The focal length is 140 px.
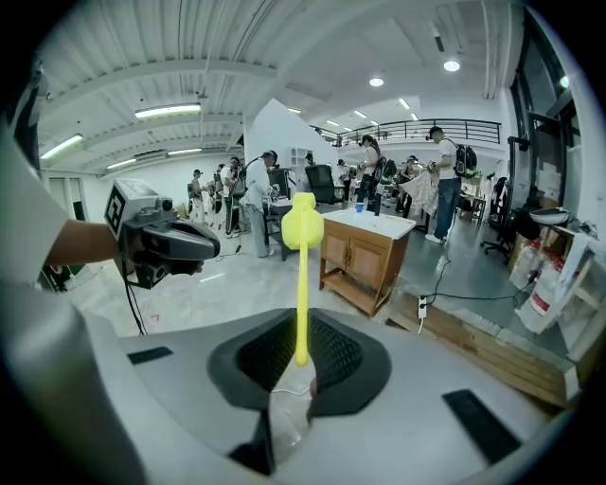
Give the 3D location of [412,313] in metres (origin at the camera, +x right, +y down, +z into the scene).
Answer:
(0.817, 0.552, 0.844)

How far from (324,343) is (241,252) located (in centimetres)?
240.0

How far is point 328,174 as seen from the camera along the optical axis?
2.024m

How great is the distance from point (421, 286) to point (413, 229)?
5.455 ft

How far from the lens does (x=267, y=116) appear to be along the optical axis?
10.257 feet

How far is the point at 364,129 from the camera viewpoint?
492.4 centimetres

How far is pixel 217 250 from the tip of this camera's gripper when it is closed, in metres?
0.127

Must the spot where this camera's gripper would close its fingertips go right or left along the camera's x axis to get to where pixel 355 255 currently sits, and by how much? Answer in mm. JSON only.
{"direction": "right", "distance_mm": 370}

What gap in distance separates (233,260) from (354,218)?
1.783 metres

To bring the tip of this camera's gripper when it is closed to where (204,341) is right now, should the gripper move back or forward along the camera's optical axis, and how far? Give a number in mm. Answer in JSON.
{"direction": "back", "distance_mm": 57}

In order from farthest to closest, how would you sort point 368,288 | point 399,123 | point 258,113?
point 399,123 > point 258,113 > point 368,288

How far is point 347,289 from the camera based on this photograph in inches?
49.56

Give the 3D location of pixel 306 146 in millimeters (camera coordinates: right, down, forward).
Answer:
(116, -3311, 4568)

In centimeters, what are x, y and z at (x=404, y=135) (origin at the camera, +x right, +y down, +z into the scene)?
(401.3, -408.0, 418.6)

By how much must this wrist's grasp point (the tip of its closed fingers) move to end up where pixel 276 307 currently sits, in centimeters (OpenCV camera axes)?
(-23.1, 56.9, 111.2)

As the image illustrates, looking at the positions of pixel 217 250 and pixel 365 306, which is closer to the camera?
pixel 217 250

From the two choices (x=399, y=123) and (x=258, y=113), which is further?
(x=399, y=123)

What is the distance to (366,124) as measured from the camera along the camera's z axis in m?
4.748

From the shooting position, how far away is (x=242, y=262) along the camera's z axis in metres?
1.956

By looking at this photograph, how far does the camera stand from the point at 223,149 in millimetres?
4870

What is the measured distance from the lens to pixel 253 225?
1.887 metres

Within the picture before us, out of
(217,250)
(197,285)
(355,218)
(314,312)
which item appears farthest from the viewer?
(197,285)

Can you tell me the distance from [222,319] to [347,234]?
50.09 inches

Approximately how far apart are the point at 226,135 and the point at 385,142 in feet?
20.715

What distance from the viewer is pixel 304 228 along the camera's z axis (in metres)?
0.126

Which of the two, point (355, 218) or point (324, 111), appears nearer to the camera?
point (355, 218)

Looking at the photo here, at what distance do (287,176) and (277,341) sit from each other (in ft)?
11.495
